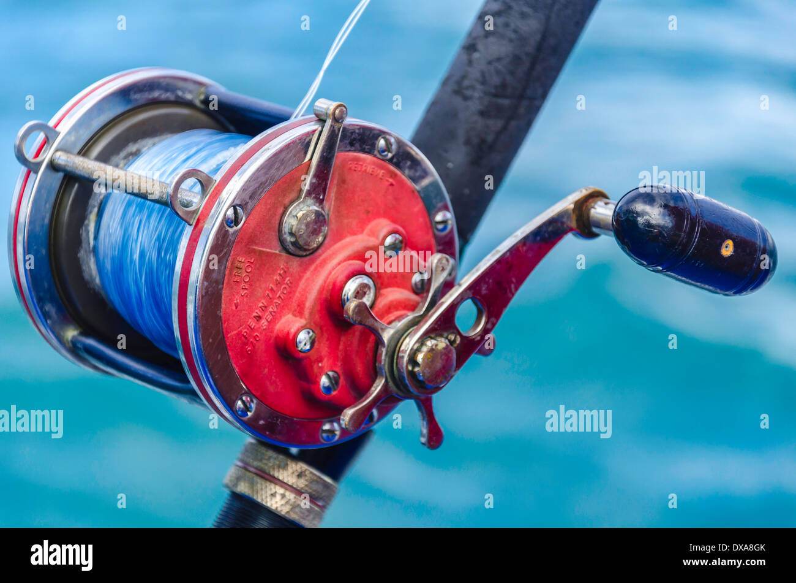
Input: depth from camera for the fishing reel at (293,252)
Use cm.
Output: 39.3 cm.
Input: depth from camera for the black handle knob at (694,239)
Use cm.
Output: 38.2 cm.
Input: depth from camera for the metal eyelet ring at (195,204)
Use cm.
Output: 38.0 cm.
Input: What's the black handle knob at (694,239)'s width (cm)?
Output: 2.2 cm.
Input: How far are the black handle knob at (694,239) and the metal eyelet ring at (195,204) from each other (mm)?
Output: 130 mm.
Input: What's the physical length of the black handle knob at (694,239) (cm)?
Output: 4.4 cm.
